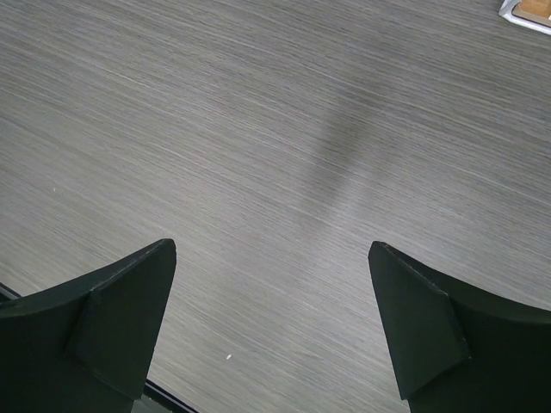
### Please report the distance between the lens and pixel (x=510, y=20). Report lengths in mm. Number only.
236

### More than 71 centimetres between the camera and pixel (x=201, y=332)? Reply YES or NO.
NO

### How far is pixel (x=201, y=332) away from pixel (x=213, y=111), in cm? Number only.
24

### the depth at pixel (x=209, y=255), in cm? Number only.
35

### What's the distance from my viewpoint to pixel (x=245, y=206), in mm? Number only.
329

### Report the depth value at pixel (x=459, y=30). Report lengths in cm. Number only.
25

